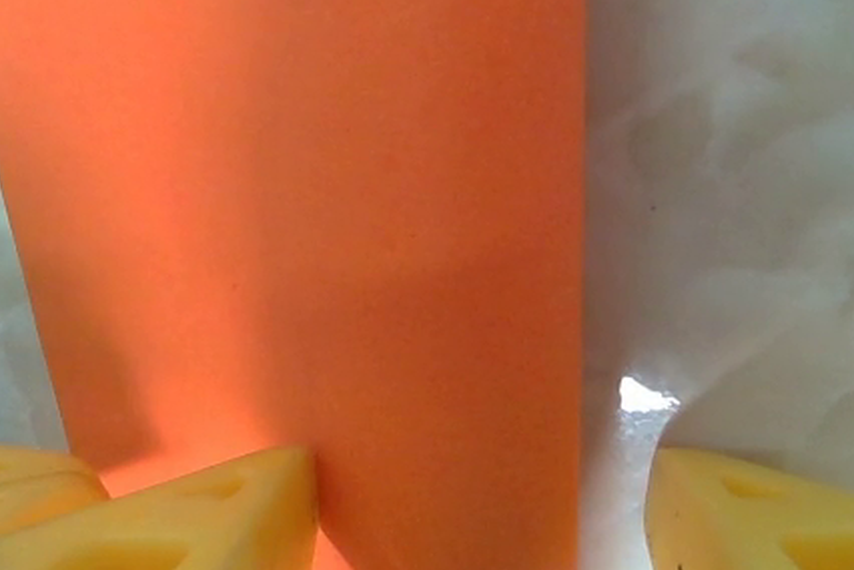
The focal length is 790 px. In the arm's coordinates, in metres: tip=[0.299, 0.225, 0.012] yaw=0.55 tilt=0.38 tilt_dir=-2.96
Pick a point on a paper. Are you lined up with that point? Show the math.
Paper: pixel (281, 97)
Spot straight below the gripper: (491, 475)
Error right in the image ≈ -0.025 m
Error up in the image ≈ 0.045 m
Image right, in the arm's axes = (cos(yaw), sin(yaw)) = (cos(0.55), sin(0.55)) = (0.853, 0.523)
Image up, in the arm's axes = (-sin(yaw), cos(yaw)) = (-0.523, 0.853)
Move = error right · image right + error up · image up = -0.025 · (0.853, 0.523) + 0.045 · (-0.523, 0.853) = (-0.045, 0.025) m
Goal = tip + move = (0.299, 0.225) + (-0.045, 0.025) = (0.254, 0.250) m
Distance to move = √((-0.045)² + 0.025²) = 0.051 m
Lined up (within 0.02 m)? 0.051 ≥ 0.02, so no
